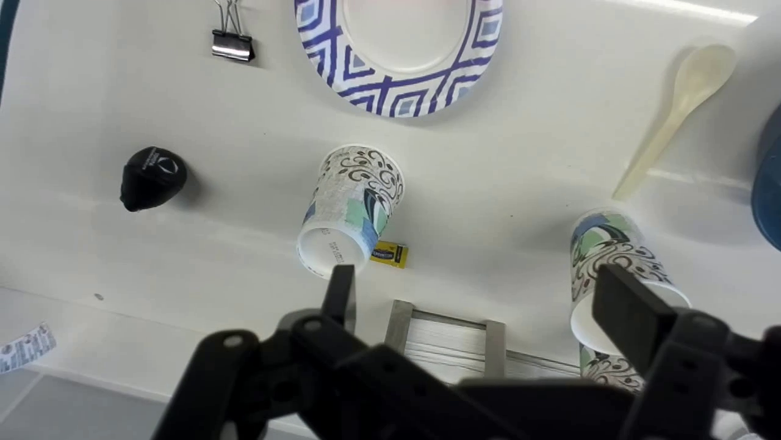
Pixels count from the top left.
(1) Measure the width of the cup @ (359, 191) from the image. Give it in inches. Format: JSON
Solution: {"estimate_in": 3}
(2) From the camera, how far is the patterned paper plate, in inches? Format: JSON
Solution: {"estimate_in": 14}
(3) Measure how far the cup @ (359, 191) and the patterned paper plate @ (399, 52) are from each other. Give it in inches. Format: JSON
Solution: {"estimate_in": 5}
